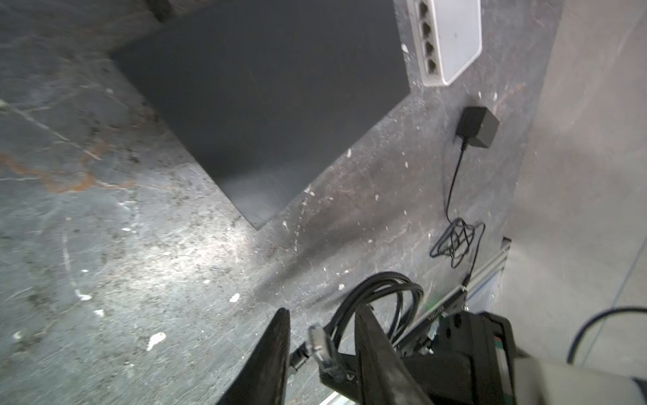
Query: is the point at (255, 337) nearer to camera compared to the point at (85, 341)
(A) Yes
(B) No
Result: B
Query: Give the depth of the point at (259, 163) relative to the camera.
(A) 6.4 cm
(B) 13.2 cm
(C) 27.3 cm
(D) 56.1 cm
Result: B
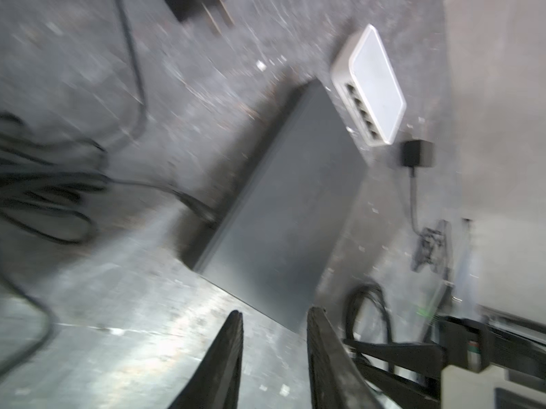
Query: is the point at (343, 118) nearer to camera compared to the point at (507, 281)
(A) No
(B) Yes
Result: B
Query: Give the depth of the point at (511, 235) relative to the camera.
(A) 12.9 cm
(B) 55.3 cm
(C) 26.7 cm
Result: B
